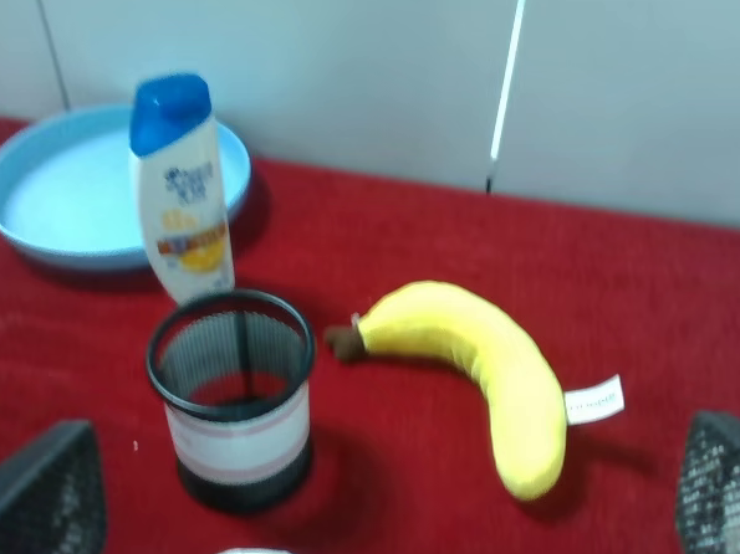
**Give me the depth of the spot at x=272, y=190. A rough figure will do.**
Around 65 cm.

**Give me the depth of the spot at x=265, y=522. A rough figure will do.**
Around 43 cm.

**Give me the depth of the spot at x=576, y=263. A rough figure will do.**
Around 60 cm.

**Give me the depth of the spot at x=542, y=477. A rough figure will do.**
Around 42 cm.

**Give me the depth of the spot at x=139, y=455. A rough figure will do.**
Around 46 cm.

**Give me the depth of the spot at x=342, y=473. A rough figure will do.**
Around 45 cm.

